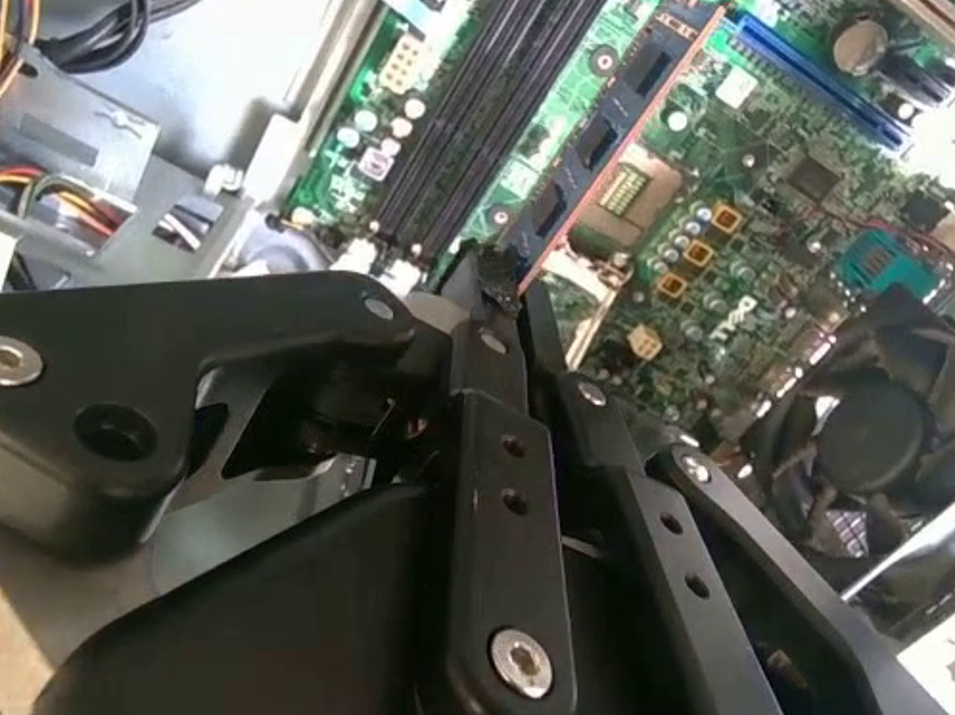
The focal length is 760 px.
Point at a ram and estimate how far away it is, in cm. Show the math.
Pixel: (614, 114)
Opposite edges: (518, 258), (701, 2)
Span in the image = sqrt((701 - 518)**2 + (258 - 2)**2) = 315 px
Real span ~ 6.1 cm
Depth = focal length * real span / span in the image = 760 * 6.1 / 315 = 14.7 cm
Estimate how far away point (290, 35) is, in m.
0.303
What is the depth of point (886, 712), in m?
0.080
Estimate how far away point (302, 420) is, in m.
0.108
